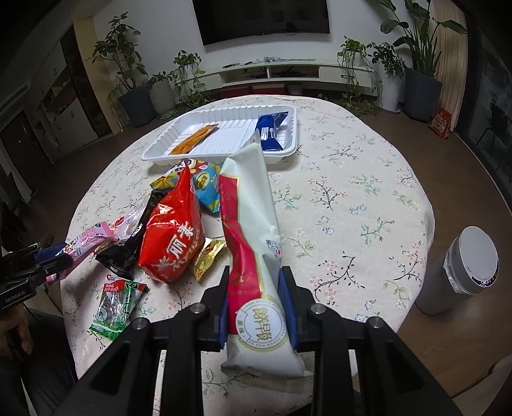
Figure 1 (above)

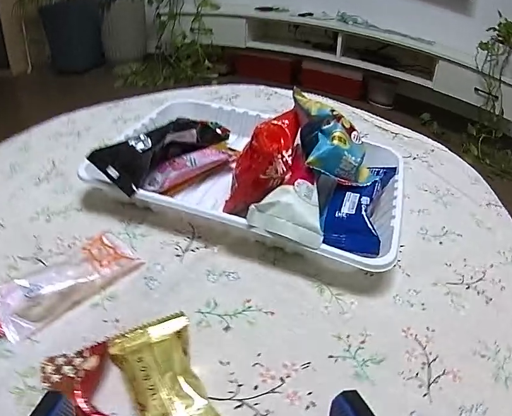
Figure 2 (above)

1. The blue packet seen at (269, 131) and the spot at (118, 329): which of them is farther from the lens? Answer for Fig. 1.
blue packet seen at (269, 131)
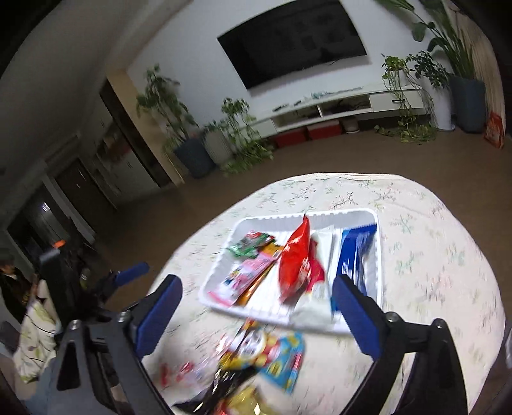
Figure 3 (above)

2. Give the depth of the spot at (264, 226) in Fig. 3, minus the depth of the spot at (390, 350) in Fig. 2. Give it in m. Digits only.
0.161
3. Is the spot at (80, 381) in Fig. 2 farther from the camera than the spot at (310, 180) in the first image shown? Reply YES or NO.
NO
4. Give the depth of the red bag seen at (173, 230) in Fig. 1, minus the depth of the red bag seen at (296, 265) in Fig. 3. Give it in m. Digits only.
-0.082
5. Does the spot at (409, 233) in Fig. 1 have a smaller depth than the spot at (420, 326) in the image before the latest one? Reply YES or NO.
YES
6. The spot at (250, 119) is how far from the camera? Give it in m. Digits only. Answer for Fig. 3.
1.815
